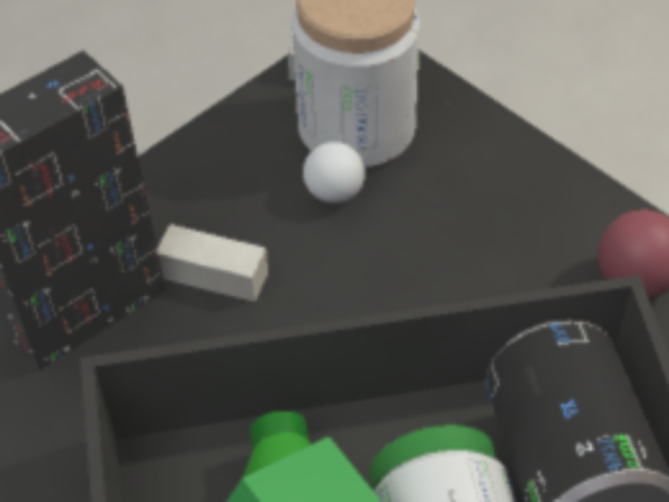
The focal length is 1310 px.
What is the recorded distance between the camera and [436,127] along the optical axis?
88.6cm

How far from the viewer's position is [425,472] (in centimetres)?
63.6

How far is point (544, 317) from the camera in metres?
0.71

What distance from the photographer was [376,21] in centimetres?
78.3

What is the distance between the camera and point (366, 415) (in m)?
0.74

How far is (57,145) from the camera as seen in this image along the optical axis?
0.67m
